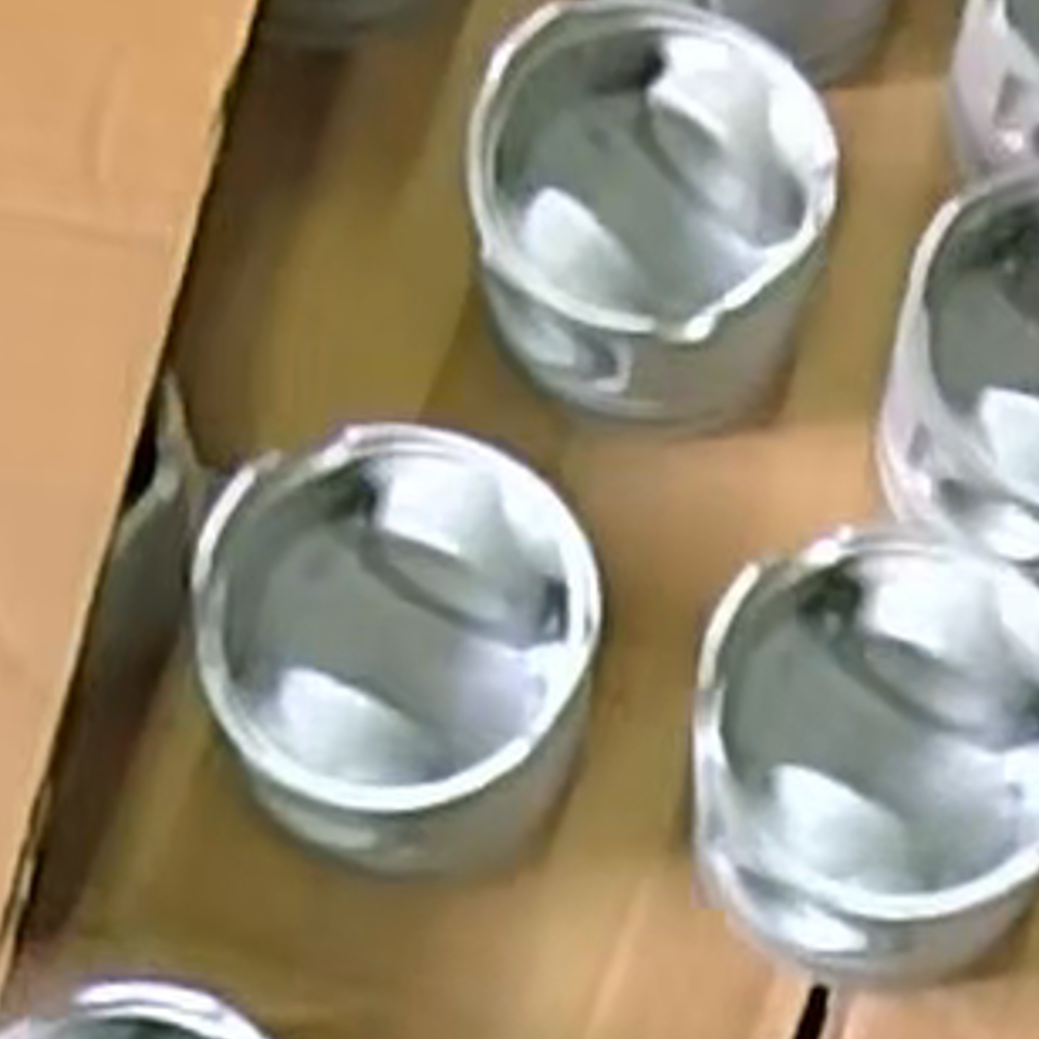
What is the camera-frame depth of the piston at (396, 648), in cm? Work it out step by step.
Opposite edges: (396, 424), (396, 876)
Real span parallel to the image plane ≈ 11.1 cm
Apparent span = 876 - 424 = 452 px
Focal length ≈ 2660 px
Depth = focal length × real span / apparent span = 2660 × 11.1 / 452 = 65.3 cm
